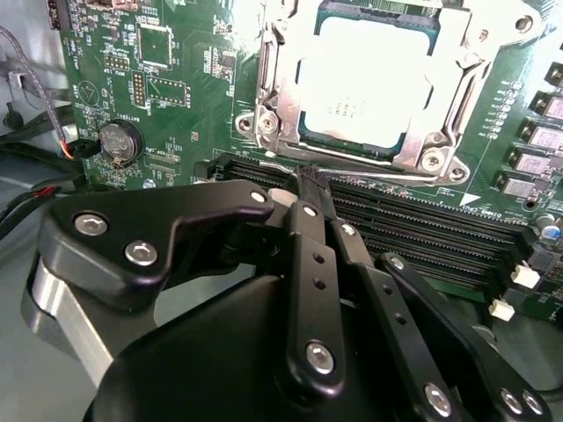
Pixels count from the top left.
(1) Along the viewing direction, how far away is the spot at pixel (x=416, y=236)? I need it in cm. Round it. Spell it out.
Solution: Sixteen centimetres.
(2) Say the depth of the thin metal locking lever seen at (x=405, y=178). I need it in cm. Round it. Spell it out.
Solution: Fifteen centimetres.
(3) Give the depth of the coin battery seen at (x=119, y=142) relative to the camera. I need it in cm. Round it. Spell it out.
Solution: Eighteen centimetres.
(4) nearer the camera? the spot at pixel (x=345, y=153) or the spot at pixel (x=185, y=324)
Solution: The spot at pixel (x=185, y=324).
(5) The spot at pixel (x=522, y=57) vs the spot at pixel (x=286, y=378): how much deeper into the scene is the first? I need it in cm. Round it. Spell it out.
Solution: Six centimetres.
